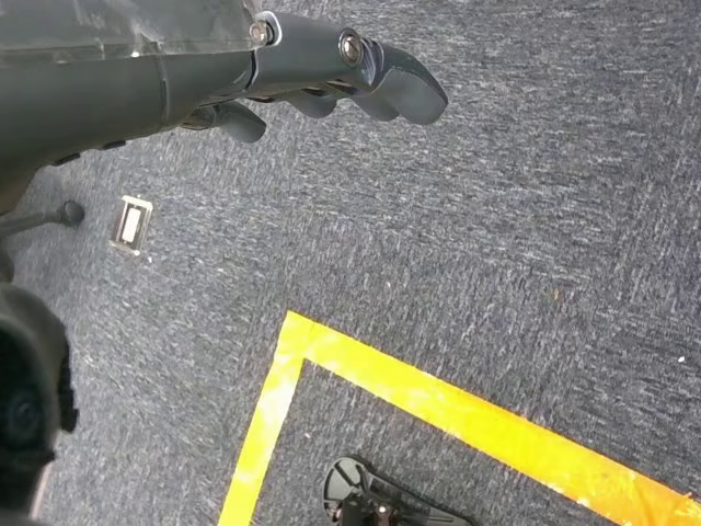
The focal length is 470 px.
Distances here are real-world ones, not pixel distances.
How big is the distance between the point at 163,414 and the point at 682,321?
793 millimetres

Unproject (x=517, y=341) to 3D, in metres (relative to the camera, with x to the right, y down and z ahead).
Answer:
(0.194, 0.091, 0.561)

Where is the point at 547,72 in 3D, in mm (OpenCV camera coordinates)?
(236, -229, 577)

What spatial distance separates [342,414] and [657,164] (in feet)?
1.583

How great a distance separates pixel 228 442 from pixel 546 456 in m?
0.478

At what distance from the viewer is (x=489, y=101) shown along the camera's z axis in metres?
0.607

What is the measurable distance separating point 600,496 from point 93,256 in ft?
3.349

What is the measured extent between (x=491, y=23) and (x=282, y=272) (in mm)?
451

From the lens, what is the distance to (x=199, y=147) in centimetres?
87.8

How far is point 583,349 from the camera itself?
528 millimetres

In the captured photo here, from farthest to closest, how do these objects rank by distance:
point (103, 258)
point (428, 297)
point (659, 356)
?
point (103, 258) > point (428, 297) > point (659, 356)

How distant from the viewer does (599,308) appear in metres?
0.525

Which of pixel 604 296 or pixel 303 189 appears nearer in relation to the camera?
pixel 604 296

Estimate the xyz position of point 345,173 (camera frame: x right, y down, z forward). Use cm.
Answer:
(-0.8, -13.2, 69.8)

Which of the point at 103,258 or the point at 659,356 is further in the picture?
the point at 103,258

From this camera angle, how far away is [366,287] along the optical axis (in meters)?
0.658

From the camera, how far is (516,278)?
0.569 metres

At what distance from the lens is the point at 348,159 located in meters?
0.698

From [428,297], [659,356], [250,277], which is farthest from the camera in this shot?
[250,277]

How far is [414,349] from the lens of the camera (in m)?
0.618

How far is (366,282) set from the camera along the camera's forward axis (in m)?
0.659

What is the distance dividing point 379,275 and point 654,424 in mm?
344

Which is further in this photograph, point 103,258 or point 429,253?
point 103,258
